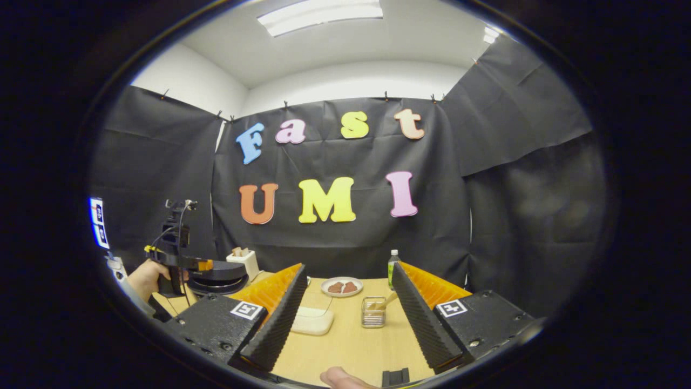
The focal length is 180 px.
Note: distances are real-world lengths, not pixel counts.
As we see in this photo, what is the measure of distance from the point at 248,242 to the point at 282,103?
4.247 feet

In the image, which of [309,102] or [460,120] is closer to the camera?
[460,120]

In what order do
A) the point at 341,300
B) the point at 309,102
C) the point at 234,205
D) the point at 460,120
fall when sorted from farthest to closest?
the point at 309,102
the point at 234,205
the point at 460,120
the point at 341,300

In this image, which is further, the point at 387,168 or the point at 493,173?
the point at 387,168

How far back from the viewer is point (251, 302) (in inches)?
2.96

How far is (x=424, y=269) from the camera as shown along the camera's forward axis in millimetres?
914

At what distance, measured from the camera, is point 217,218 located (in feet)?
3.434

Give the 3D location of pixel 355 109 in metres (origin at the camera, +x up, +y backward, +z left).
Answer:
(0.749, -1.130, -0.071)

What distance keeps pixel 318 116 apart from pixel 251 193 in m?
0.797

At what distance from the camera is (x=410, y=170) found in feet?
3.287

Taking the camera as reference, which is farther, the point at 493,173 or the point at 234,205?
the point at 234,205

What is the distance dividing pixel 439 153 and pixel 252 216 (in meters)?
1.359

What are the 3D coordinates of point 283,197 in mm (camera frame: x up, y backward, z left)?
(8, -1080, 409)

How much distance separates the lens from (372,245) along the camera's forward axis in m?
0.968

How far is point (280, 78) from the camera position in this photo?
1763 mm

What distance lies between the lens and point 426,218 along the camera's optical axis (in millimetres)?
961

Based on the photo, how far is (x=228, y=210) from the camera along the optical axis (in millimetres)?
1052

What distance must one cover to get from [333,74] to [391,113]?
1.260 meters

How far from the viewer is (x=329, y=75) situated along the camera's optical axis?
1.629 metres

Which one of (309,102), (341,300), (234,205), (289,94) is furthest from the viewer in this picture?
(289,94)

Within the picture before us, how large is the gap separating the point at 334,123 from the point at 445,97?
0.924 metres

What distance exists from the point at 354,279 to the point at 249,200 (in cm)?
90.0

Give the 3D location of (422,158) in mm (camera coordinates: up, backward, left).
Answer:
(290, -991, -487)
